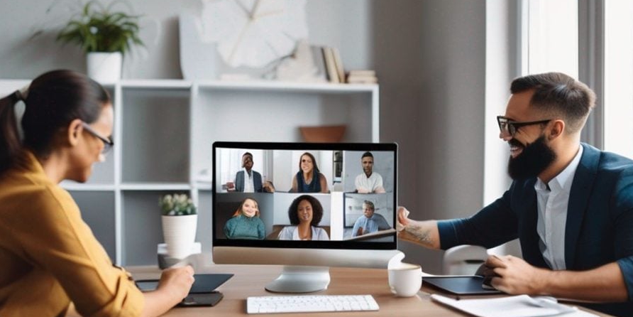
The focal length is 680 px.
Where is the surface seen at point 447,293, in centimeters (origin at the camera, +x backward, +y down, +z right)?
(-187, 37, 36)

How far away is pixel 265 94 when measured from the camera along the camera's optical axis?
372cm

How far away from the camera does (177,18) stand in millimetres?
3646

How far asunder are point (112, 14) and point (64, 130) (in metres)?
2.08

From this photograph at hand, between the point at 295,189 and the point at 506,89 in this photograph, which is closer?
the point at 295,189

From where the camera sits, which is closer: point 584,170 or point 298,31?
point 584,170

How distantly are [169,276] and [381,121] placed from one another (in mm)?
2251

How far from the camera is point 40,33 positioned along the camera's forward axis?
355 cm

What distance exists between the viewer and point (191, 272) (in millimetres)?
1806

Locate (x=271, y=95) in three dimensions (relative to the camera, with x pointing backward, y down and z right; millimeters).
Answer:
(-3725, -344, -247)

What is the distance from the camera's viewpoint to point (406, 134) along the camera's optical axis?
12.7 ft

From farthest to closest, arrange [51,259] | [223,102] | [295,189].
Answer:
1. [223,102]
2. [295,189]
3. [51,259]

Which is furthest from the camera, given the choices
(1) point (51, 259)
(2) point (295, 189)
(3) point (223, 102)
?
(3) point (223, 102)

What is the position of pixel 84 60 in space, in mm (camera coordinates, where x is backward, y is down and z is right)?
(-3575, -515, -1227)

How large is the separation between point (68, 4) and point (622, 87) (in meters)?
2.70

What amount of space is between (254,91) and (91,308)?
2.35 m

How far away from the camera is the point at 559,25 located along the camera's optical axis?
295 cm

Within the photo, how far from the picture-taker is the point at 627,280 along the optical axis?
1727 mm

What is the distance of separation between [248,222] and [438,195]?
1.88 meters

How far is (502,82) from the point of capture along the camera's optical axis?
3.13 metres

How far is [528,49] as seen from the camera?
312cm

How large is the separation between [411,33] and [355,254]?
7.26 feet

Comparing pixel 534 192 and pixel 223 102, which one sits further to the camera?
pixel 223 102
